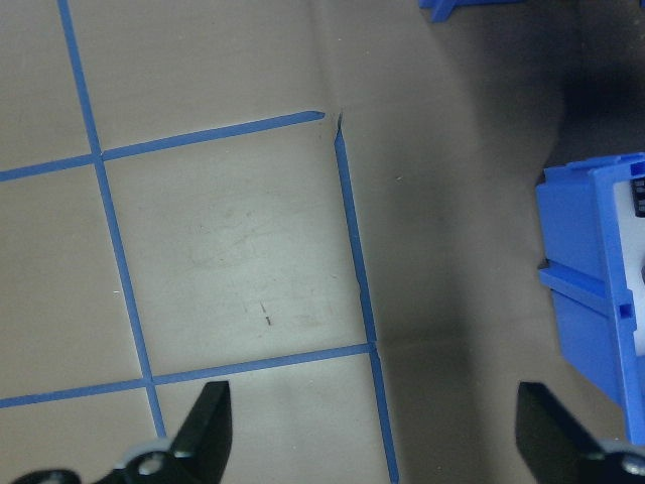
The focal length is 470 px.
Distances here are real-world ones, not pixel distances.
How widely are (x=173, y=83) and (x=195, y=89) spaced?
0.022 metres

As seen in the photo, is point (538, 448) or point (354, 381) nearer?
point (538, 448)

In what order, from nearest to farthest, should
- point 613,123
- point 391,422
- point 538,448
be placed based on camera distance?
point 538,448 → point 613,123 → point 391,422

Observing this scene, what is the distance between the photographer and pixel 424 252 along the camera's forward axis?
0.457 meters

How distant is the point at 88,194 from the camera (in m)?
0.470

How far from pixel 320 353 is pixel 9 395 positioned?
13.52 inches

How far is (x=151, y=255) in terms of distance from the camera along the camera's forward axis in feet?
1.556

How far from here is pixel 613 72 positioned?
0.427 m

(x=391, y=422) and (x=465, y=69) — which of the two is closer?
(x=465, y=69)

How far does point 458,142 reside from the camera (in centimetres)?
44.2

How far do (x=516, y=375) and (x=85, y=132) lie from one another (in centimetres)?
49.3

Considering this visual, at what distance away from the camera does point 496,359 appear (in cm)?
46.6

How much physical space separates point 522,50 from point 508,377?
1.031 ft

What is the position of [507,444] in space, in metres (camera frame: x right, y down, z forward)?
(0.185, 0.206, 0.476)

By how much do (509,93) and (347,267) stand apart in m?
0.224

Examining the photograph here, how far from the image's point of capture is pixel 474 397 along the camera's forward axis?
0.472 metres

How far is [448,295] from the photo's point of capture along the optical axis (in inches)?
18.15

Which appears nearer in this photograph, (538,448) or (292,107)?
(538,448)

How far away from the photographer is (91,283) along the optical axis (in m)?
0.482

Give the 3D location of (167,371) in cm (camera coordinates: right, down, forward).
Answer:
(-16.7, 13.5, 48.9)

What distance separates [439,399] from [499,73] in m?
0.323

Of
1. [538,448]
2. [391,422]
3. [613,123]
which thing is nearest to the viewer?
[538,448]

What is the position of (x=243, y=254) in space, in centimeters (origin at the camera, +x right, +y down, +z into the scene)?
(-8.4, 1.2, 46.8)
